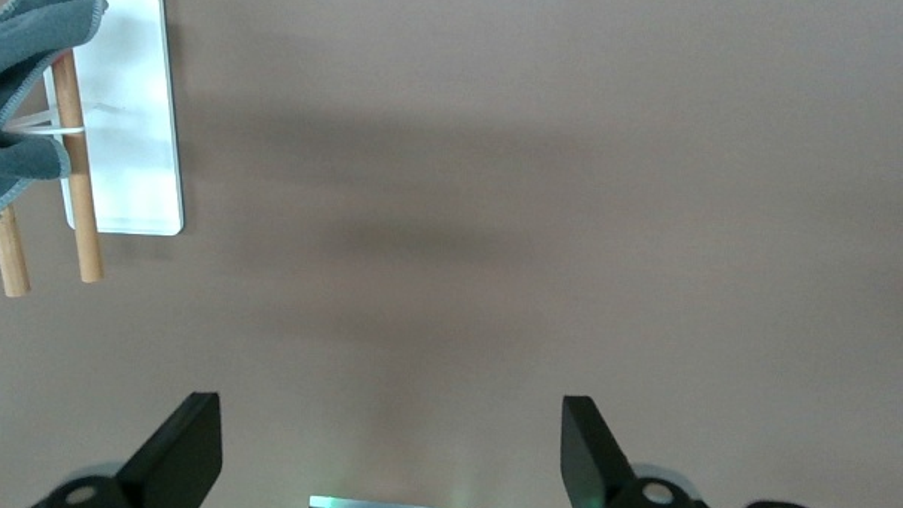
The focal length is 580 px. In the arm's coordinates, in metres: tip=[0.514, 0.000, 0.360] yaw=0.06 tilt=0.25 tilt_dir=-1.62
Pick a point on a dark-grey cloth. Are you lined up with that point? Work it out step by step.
Dark-grey cloth: at (0, 108)
Where the gripper would land: (429, 120)
Offset right in the image: about -0.273 m
Offset up in the image: about 0.045 m
Image right, in the arm's axes = (cos(yaw), sin(yaw)) = (cos(0.06), sin(0.06)) = (0.998, 0.060)
Image up, in the arm's axes = (-sin(yaw), cos(yaw)) = (-0.060, 0.998)
Move = offset right * image right + offset up * image up = -0.273 * (0.998, 0.060) + 0.045 * (-0.060, 0.998) = (-0.275, 0.029) m
New position = tip + move = (0.514, 0.000) + (-0.275, 0.029) = (0.239, 0.029) m
Length of the move = sqrt((-0.275)^2 + 0.029^2) = 0.277 m
Lined up (within 0.02 m)? 0.277 >= 0.02, so no
